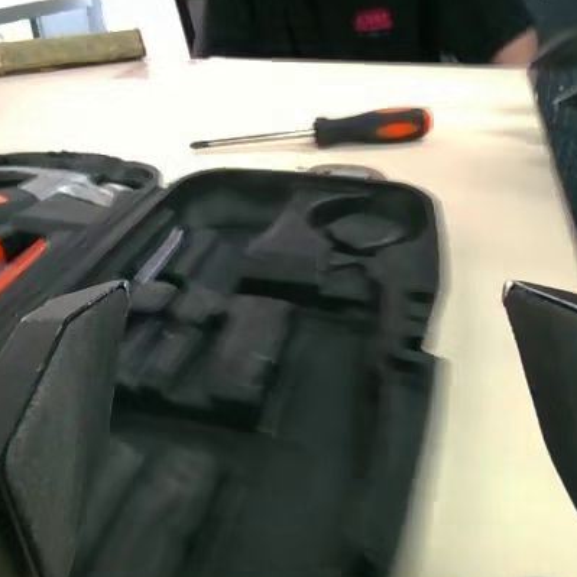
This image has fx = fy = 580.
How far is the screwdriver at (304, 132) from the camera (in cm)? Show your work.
Real size ≈ 17.5 cm
Edge pixels: (201, 140), (432, 123)
Size in pixels = √((432 − 201)² + (140 − 123)²) = 232 px
Distance = focal length × real size ÷ size in pixels = 580 × 17.5 ÷ 232 = 43.8 cm
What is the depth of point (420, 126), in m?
0.427
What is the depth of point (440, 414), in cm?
18.7
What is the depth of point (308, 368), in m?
0.204
